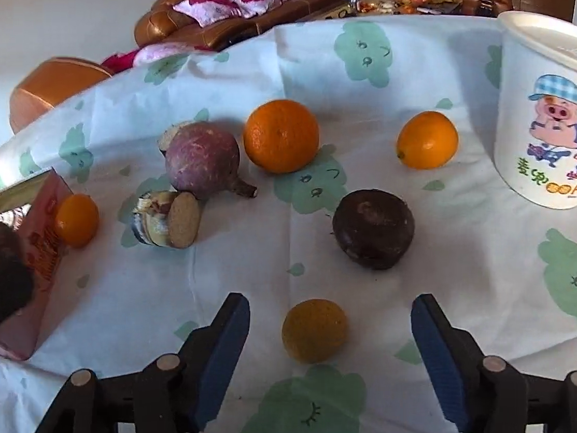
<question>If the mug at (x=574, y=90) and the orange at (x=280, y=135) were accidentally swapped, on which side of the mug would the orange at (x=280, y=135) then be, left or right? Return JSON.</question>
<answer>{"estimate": "right"}</answer>
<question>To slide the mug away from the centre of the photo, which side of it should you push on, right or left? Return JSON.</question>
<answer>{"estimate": "left"}</answer>
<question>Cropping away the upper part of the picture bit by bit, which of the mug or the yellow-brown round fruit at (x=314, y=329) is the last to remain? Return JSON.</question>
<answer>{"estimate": "the yellow-brown round fruit"}</answer>
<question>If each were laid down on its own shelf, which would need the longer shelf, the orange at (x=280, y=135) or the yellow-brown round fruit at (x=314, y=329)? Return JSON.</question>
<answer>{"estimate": "the orange"}</answer>
